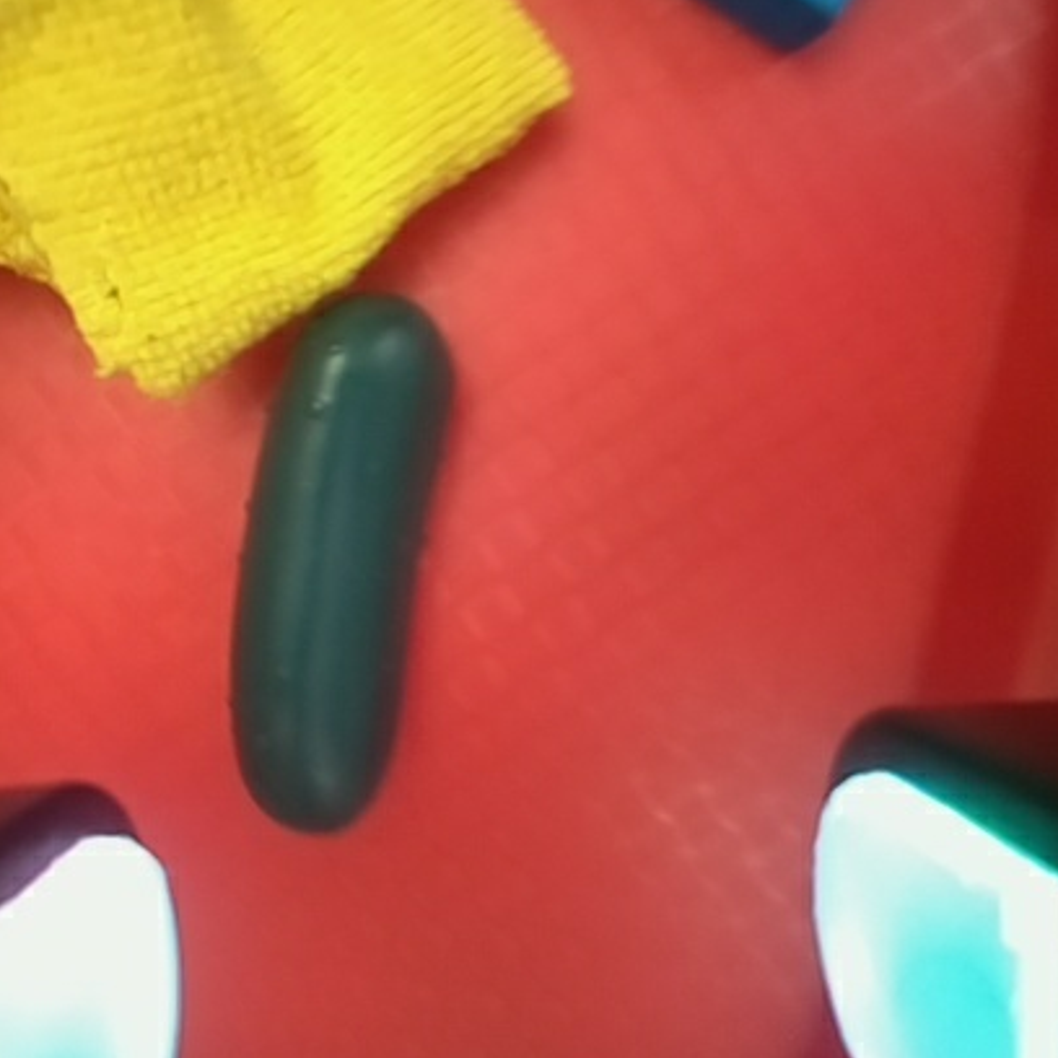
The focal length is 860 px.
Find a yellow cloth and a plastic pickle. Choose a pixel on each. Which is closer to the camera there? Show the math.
Yellow cloth: at (146, 107), depth ≈ 8.3 cm
Plastic pickle: at (338, 556), depth ≈ 11.4 cm
Comparison: 8.3 < 11.4
Closer: yellow cloth
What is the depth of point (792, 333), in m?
0.132
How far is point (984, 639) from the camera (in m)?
0.134
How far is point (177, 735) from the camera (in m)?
0.134
